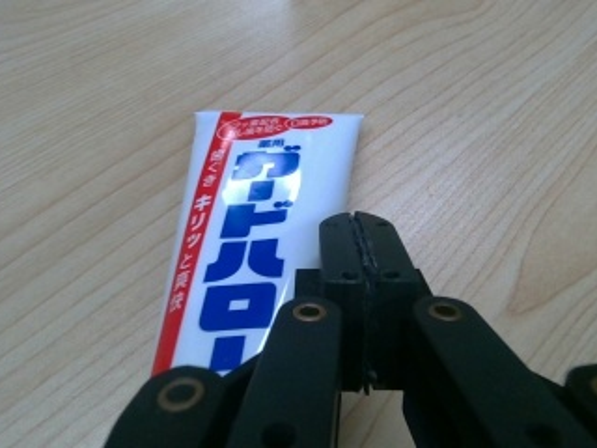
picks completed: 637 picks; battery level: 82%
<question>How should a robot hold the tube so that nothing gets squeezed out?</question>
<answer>Gently, with a light grip</answer>
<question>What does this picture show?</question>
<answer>A black gripper is in front of a white tube with blue and red Japanese lettering and markings, lying on a light wood-grain surface.</answer>
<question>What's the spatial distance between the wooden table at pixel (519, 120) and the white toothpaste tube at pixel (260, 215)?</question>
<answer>~0.110 m</answer>
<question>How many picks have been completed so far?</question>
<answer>637 picks</answer>
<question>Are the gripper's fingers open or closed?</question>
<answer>The gripper is closed, with its fingertips together.</answer>
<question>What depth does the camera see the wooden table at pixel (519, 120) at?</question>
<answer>~0.154 m</answer>
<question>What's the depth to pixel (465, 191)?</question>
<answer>~0.142 m</answer>
